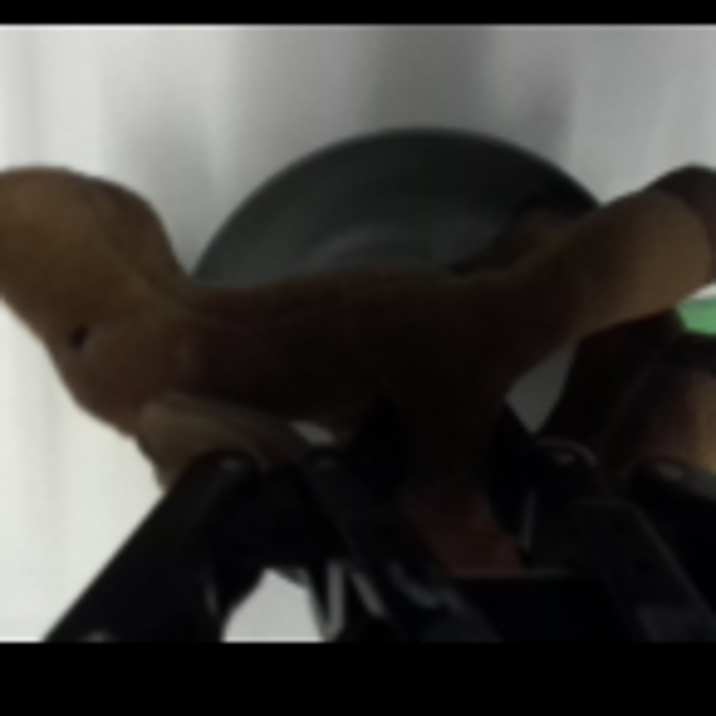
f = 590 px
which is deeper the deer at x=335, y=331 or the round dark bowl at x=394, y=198 the round dark bowl
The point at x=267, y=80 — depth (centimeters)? roughly 24.5 cm
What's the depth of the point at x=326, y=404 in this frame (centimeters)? roughly 13.5 cm
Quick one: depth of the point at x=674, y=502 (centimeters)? roughly 11.4 cm
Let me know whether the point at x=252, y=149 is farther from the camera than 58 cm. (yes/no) no
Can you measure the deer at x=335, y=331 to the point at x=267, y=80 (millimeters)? roughly 162 mm
